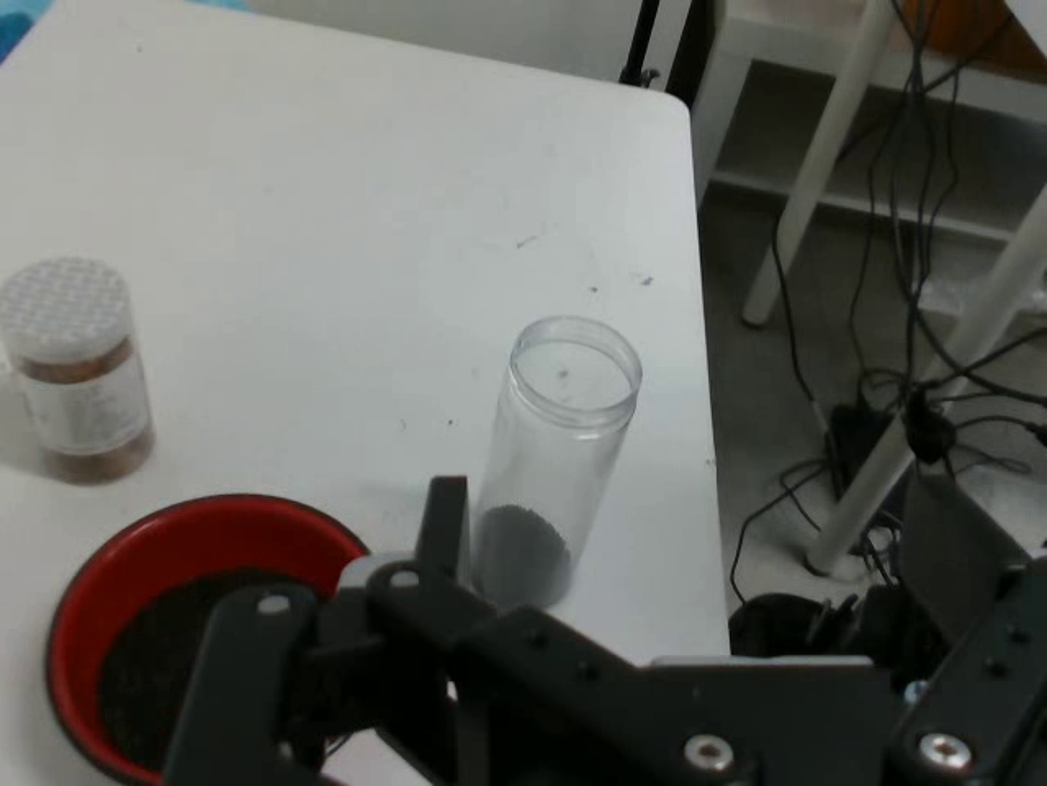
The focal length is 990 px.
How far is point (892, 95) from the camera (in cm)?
141.2
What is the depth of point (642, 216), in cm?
82.3
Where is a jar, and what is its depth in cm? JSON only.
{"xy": [67, 326], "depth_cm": 49.7}
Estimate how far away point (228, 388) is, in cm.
63.8
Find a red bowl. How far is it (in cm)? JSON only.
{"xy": [205, 536], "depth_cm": 51.3}
